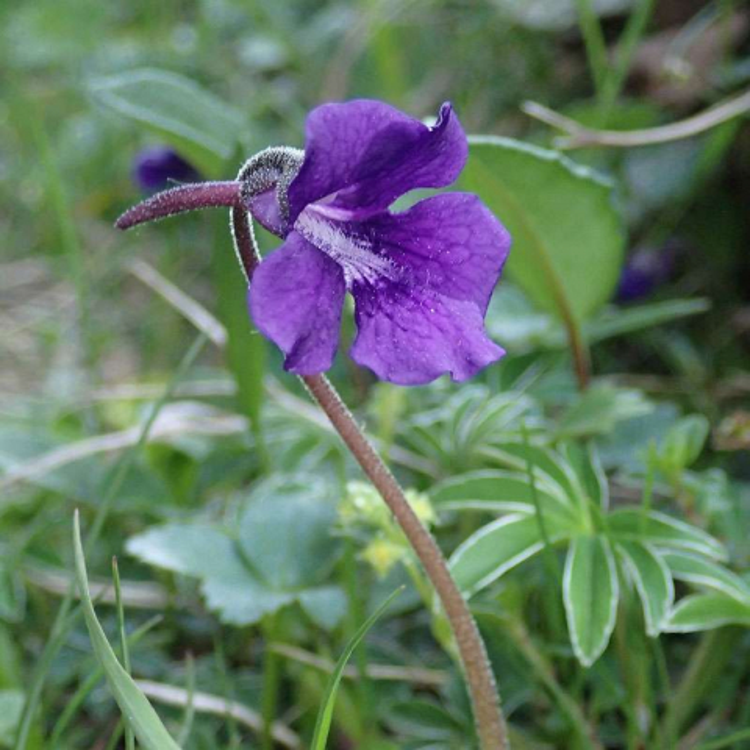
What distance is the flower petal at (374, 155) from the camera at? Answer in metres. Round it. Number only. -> 0.18
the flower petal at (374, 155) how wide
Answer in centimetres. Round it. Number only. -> 1
